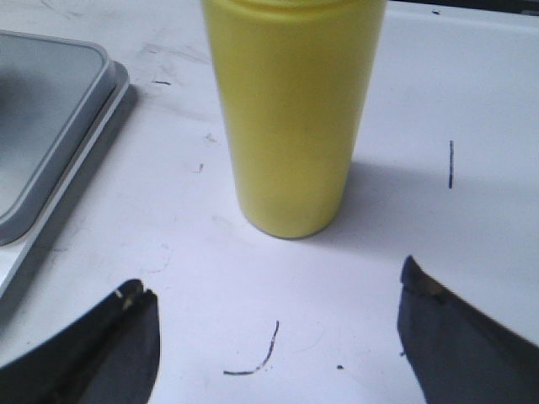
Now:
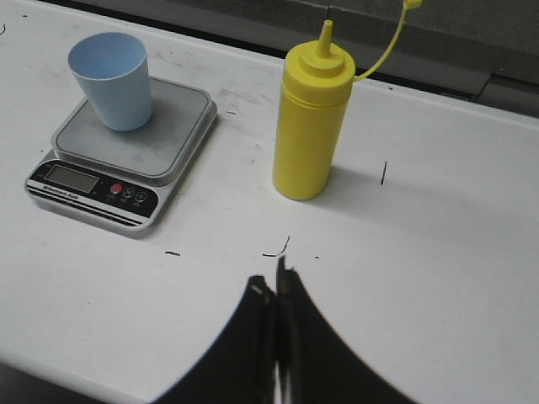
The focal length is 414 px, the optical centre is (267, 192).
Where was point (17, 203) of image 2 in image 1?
out of view
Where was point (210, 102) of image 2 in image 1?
[110, 63]
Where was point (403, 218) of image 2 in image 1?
[506, 253]
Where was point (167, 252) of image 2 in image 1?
hidden
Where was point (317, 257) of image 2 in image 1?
[340, 368]
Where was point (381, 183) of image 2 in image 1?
[448, 186]
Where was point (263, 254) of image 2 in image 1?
[225, 372]
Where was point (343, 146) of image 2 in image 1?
[365, 121]
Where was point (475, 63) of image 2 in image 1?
out of view
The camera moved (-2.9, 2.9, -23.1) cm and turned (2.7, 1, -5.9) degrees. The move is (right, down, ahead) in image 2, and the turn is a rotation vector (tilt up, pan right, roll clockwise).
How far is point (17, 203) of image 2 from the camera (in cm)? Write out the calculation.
In image 1: out of view, so can't triangulate
Depth ~ 44.6 cm
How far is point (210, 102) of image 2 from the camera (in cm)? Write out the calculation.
In image 1: (110, 63)
Lens distortion: small
With the camera's turn undone = (110, 63) rotated by (-2.7, -1, 5.9) degrees = (117, 68)
Disparity in x = 117 - 210 = -93 px
Pixels from centre = 117 - 267 = -150 px
Depth = (focal length * move right - pixels from centre * move ahead) / disparity = (414 * (-2.9) - (-150) * (-23.1)) / (-93) = (-1200.6 - 3465) / (-93) = -4665.6 / (-93) = 50.2 cm
